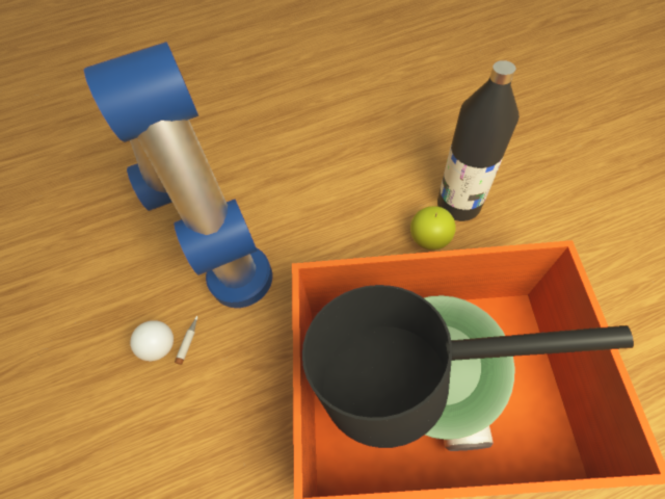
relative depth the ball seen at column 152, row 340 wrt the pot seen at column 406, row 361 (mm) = 119
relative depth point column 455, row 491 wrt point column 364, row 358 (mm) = -120
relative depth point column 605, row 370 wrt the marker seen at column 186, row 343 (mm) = -191
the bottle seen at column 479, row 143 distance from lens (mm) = 636
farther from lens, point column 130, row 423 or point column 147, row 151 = point column 130, row 423
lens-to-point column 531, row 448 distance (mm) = 602
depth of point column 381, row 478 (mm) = 596
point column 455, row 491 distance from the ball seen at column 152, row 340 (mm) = 491
